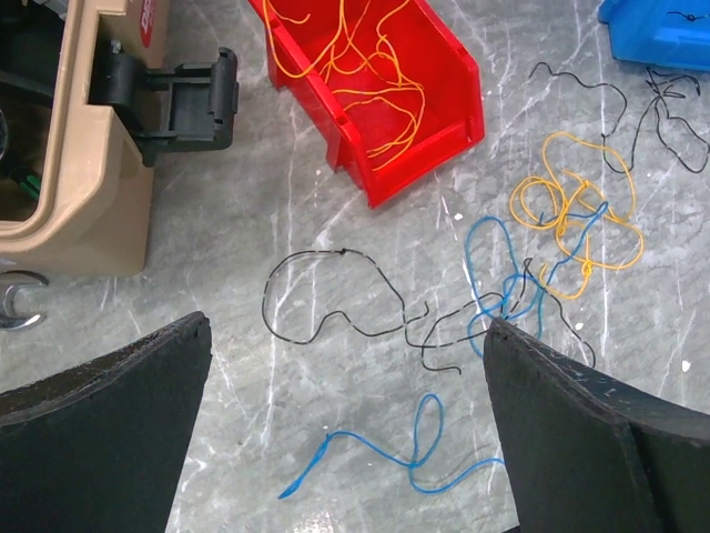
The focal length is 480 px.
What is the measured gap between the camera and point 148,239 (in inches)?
15.12

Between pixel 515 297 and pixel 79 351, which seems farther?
pixel 515 297

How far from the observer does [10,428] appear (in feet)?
0.216

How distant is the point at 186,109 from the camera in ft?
0.898

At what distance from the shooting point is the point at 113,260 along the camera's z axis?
316mm

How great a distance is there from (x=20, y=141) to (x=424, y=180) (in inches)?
12.72

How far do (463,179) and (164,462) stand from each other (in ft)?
1.203

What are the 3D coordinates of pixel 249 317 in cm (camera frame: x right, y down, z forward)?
(-8.3, 4.0, 38.1)

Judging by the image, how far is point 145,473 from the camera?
0.345ft

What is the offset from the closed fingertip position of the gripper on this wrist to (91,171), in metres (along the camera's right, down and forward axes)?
(-0.115, -0.061, 0.065)

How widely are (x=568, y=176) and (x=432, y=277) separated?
169 millimetres

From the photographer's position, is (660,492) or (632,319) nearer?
(660,492)

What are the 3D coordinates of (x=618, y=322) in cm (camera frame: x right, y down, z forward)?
(23.5, 5.0, 41.8)

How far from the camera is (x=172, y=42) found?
422mm

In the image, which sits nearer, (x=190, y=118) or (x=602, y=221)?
(x=190, y=118)

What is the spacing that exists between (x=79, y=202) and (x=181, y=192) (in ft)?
0.616

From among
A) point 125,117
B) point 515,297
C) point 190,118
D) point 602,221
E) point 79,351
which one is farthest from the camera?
point 602,221

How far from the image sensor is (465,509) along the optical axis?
36.9 cm

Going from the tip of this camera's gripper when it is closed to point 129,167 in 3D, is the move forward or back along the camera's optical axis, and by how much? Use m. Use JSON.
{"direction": "forward", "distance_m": 0.125}

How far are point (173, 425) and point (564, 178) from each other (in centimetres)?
42.1

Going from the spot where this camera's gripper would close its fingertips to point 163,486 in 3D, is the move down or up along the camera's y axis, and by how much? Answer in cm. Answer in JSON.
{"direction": "down", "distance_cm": 3.5}

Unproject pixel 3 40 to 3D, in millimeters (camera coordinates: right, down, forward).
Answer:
(-258, -166, 357)

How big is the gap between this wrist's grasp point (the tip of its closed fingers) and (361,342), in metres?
0.242

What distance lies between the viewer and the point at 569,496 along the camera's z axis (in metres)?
0.085

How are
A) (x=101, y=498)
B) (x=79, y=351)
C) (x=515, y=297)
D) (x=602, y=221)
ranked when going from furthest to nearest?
(x=602, y=221)
(x=515, y=297)
(x=79, y=351)
(x=101, y=498)

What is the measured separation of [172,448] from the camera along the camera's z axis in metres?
0.119

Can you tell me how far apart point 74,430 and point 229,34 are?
1.400 ft
